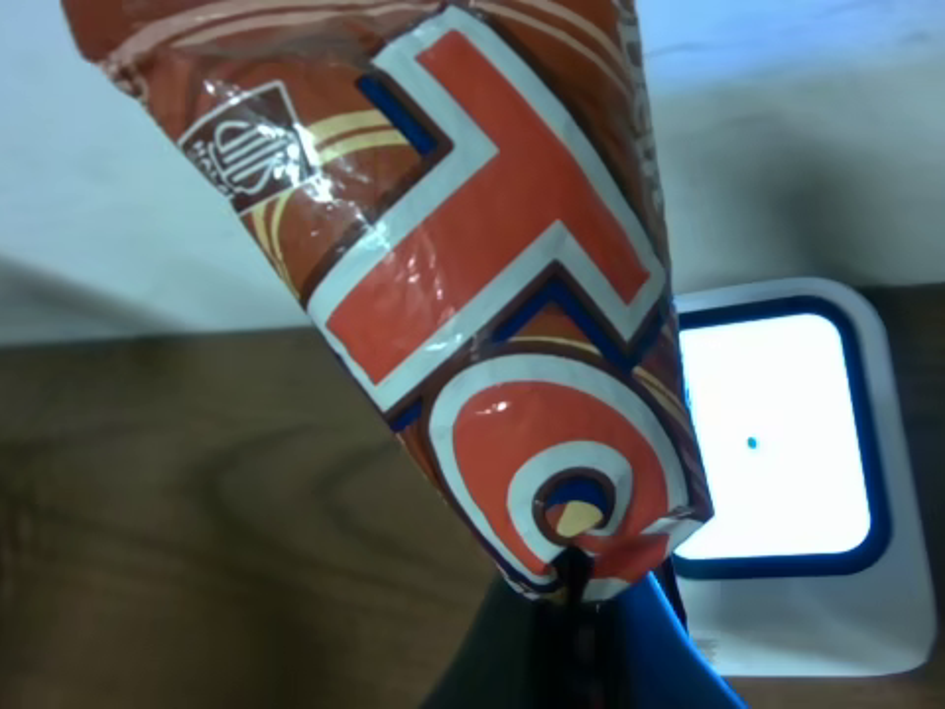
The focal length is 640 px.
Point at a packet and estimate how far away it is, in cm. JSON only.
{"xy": [412, 134], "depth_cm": 6.3}
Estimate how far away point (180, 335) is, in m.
0.44
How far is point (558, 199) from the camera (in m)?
0.07
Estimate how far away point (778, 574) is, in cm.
19.0
